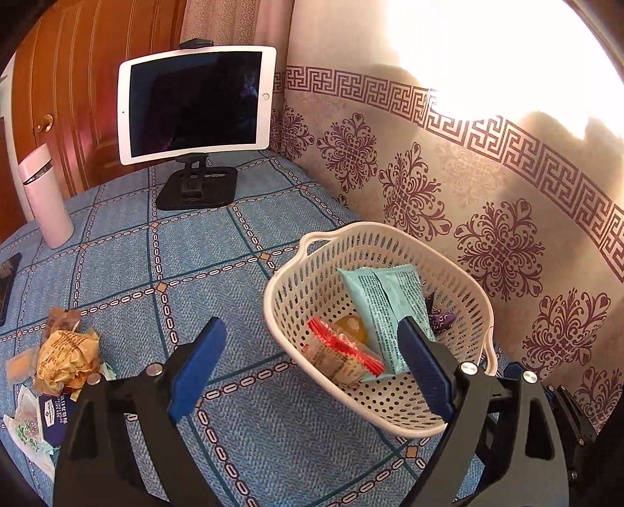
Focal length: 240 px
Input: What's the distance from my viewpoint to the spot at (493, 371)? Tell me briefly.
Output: 4.7 inches, roughly.
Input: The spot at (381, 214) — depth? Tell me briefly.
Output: 13.8 inches.
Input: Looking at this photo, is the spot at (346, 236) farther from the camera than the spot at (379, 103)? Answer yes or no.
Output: no
